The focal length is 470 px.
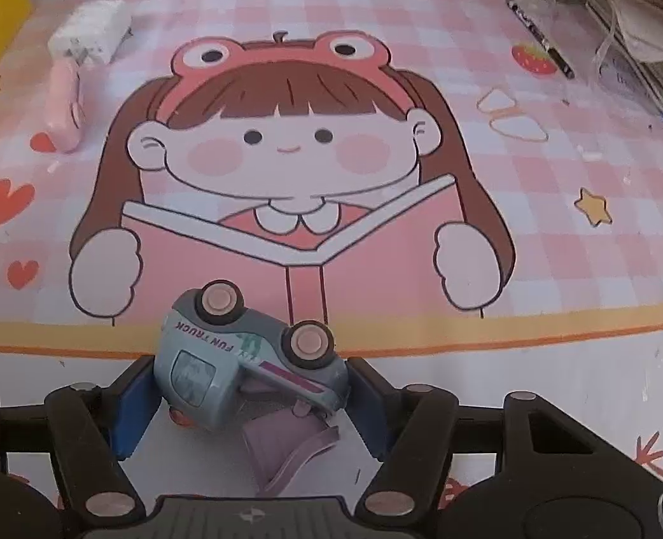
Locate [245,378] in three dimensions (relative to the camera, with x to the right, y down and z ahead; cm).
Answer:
(-2.2, 2.9, 12.1)

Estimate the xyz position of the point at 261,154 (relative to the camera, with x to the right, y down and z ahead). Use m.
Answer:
(-0.034, -0.058, 0.234)

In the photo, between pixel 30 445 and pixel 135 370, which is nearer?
pixel 30 445

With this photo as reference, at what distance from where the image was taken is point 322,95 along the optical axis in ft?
0.859

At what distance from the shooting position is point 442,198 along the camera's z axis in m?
0.229

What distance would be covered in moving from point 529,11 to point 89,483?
0.452m

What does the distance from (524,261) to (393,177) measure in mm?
77

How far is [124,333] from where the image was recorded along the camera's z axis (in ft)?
0.583

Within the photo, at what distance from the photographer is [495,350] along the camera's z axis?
0.191 m

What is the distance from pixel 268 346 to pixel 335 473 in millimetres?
68

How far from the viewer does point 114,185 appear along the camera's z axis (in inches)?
8.49

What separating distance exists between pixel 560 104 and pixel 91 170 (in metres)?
0.296

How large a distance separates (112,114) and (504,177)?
0.222 m

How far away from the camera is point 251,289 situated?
194 millimetres

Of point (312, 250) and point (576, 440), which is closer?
point (576, 440)

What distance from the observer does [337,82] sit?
10.62 inches

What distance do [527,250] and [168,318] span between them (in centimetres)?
17.1

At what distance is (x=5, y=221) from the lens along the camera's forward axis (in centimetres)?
19.8

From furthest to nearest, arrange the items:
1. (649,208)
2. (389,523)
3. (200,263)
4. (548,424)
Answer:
(649,208) > (200,263) > (548,424) > (389,523)

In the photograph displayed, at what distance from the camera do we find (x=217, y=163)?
0.228 meters

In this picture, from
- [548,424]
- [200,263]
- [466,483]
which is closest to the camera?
[548,424]

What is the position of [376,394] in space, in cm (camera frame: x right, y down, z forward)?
(1.1, 2.9, 10.7)

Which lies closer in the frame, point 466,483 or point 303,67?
point 466,483
